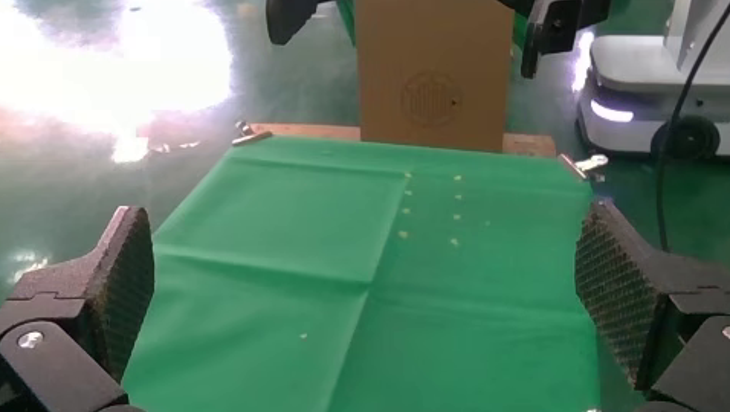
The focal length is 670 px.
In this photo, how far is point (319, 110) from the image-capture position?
8.090 feet

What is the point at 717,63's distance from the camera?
1936 mm

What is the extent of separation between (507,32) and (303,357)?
1009 mm

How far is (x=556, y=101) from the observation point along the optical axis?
242.7 centimetres

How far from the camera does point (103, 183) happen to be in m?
2.062

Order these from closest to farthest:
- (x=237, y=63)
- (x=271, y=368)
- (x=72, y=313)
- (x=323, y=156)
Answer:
(x=72, y=313), (x=271, y=368), (x=323, y=156), (x=237, y=63)

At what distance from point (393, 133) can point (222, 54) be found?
1.522 m

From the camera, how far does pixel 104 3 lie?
339.3 cm

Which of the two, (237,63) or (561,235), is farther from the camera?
(237,63)

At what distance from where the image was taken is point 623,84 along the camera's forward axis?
1999mm

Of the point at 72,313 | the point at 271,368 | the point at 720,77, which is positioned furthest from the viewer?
the point at 720,77

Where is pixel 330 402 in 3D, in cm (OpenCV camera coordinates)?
(-3.5, 19.3, 65.9)

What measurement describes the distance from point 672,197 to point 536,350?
134.0 centimetres

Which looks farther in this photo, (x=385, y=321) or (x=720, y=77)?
(x=720, y=77)

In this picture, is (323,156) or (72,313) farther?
(323,156)

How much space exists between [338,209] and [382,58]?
0.663m

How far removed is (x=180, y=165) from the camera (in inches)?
84.83

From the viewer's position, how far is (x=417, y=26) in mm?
1456

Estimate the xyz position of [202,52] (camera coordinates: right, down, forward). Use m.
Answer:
(-0.724, -0.681, 2.891)

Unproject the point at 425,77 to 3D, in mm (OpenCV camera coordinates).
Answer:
(135, -296, 1528)

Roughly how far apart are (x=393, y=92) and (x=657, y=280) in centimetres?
144.6

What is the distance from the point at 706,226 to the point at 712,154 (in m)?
0.369

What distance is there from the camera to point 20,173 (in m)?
2.101
